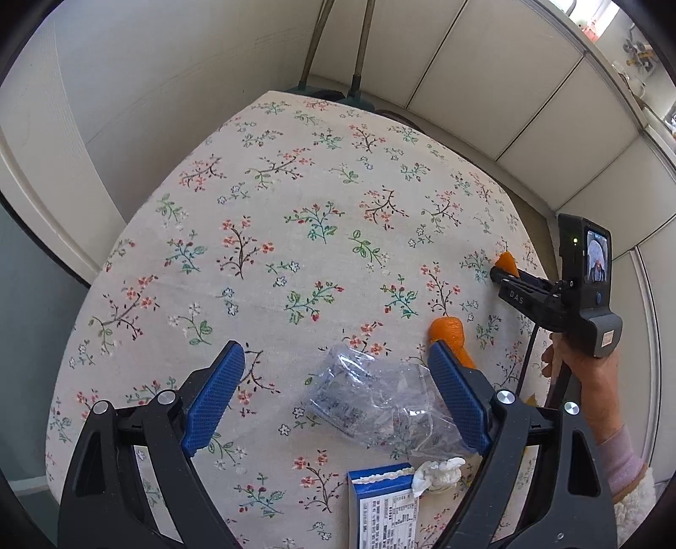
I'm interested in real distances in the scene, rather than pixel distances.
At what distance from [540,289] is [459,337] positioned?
0.105m

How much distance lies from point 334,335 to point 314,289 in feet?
0.143

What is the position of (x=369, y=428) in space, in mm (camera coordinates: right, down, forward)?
(26, 123, 185)

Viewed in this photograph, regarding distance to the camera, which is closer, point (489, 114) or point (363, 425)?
point (363, 425)

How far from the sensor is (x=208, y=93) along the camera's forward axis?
372 millimetres

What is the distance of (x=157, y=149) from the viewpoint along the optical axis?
1.073ft

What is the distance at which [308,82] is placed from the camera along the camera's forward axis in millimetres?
771

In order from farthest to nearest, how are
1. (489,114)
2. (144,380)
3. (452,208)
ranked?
(489,114), (452,208), (144,380)

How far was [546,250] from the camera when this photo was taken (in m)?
0.831

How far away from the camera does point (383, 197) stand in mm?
280

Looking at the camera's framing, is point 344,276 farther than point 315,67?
No

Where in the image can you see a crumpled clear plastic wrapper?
(376,405)

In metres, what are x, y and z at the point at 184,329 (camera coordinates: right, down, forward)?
(-0.122, 0.042, 0.179)

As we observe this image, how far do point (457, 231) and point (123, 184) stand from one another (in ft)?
1.615

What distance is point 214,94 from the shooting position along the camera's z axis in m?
0.389

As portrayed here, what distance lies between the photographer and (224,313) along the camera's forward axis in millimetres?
194

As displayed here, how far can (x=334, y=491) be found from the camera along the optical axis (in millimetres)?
158

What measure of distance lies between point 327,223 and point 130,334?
211 mm
